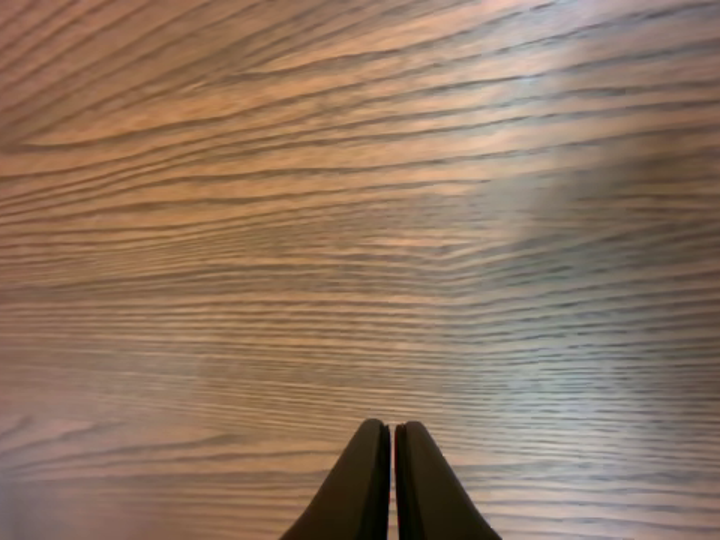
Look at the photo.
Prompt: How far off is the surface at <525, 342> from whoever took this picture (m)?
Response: around 0.168 m

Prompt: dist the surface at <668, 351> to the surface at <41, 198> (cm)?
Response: around 28.3 cm

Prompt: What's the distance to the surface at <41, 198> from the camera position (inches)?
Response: around 9.9 in

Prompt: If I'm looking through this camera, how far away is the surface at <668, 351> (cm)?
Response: around 14.9 cm

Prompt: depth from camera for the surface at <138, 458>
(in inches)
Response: around 12.0 in

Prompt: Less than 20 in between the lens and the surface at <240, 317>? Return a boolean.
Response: true

